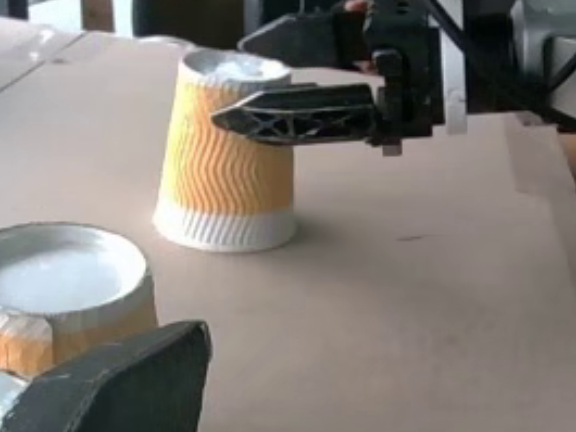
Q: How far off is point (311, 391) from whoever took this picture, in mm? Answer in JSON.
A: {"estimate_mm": 340}
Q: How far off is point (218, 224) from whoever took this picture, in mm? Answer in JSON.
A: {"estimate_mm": 434}
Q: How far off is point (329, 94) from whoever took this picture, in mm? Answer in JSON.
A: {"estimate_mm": 399}
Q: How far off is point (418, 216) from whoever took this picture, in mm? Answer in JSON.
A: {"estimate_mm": 494}
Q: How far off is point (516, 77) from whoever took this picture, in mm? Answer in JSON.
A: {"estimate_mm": 383}
